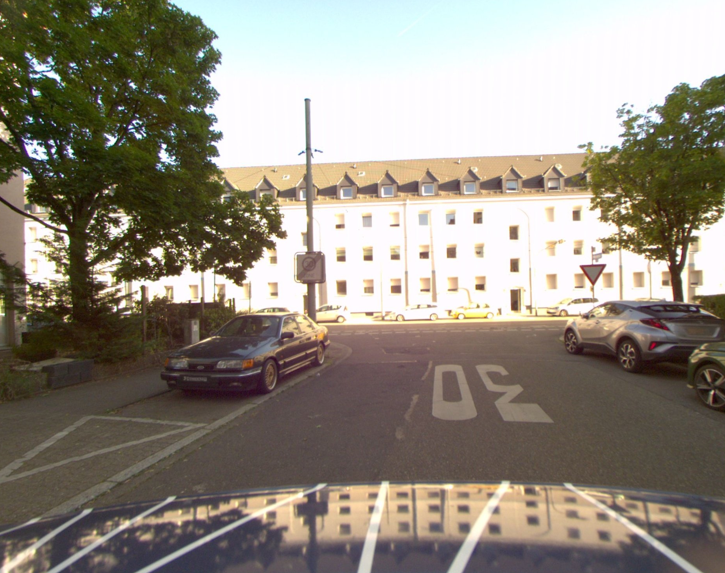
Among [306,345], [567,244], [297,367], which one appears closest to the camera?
[297,367]

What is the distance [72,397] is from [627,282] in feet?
124

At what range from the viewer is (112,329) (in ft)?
25.3

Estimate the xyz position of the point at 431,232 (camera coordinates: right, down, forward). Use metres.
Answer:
(6.49, -4.89, 32.58)

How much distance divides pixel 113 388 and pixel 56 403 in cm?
110

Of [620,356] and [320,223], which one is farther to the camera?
[320,223]

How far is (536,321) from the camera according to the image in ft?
78.4

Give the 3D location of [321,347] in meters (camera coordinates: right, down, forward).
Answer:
(-1.02, 1.58, 9.27)

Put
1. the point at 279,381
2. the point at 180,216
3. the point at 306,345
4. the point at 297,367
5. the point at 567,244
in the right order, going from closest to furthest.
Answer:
the point at 279,381
the point at 297,367
the point at 306,345
the point at 180,216
the point at 567,244

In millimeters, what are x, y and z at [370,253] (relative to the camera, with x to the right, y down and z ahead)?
(946, -3065, 33654)

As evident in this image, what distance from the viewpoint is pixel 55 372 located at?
22.5 feet

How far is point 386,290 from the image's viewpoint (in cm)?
3284

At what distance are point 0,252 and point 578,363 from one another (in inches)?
769

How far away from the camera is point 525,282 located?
31.6 meters

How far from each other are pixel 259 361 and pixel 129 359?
3.87 meters

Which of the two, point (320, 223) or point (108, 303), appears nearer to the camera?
point (108, 303)

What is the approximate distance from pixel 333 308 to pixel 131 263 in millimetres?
18380

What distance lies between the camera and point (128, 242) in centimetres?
1139

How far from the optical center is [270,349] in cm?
672

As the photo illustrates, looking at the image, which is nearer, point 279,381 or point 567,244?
point 279,381

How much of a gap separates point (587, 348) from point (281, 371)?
24.3 ft

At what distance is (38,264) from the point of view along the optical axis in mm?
7812

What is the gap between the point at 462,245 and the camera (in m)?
32.2
